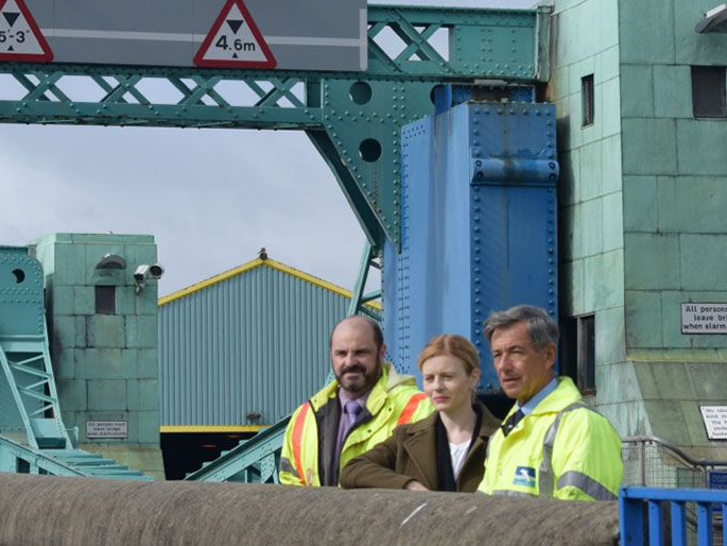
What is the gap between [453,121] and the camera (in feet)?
61.6

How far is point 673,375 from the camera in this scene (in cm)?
1716

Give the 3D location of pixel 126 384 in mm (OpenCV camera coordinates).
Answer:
(-4723, 2213, 35959)

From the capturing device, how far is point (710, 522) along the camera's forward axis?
4.23 metres

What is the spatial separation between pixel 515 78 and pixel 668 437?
469 centimetres

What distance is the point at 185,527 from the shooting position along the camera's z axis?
6.77 m

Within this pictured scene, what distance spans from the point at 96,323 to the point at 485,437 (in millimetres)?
29616

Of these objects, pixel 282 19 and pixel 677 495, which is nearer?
pixel 677 495

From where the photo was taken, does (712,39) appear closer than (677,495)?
No

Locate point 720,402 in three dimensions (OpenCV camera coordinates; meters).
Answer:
(3.37, 1.22, 17.02)

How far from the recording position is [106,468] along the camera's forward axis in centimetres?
2891

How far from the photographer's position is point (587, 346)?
18.5m

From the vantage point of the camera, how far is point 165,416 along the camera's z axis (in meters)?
45.5

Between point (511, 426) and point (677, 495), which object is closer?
point (677, 495)

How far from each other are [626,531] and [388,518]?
4.33 ft

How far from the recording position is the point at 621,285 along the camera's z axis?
17.5 metres

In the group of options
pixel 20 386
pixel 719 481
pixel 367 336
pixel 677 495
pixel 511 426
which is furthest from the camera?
pixel 20 386

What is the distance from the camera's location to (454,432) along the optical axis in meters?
7.10

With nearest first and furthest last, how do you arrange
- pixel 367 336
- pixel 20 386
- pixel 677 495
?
pixel 677 495 < pixel 367 336 < pixel 20 386

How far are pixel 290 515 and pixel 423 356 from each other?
1.16 m

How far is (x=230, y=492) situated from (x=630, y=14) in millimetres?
11698

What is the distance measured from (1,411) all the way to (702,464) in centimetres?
2180

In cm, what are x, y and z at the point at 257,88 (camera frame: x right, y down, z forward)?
(-117, -202, 1979)
